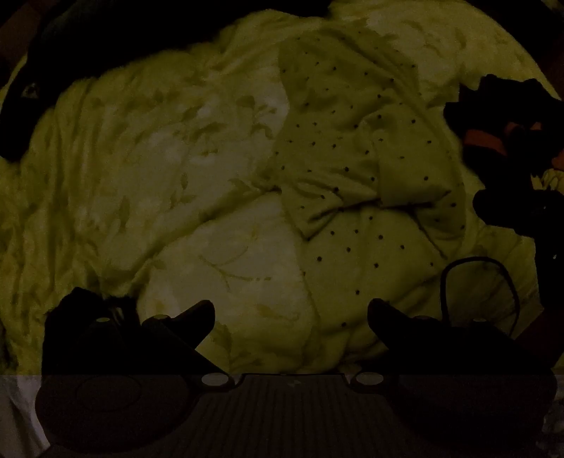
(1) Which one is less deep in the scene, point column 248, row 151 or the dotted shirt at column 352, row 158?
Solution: The dotted shirt at column 352, row 158
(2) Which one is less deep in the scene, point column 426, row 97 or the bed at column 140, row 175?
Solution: Point column 426, row 97
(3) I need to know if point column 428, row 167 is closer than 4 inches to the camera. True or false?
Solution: False
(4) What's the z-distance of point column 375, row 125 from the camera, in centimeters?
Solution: 22.9 centimeters
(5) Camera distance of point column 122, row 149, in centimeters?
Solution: 31.9 centimeters
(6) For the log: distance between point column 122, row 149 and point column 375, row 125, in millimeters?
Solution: 347 millimeters
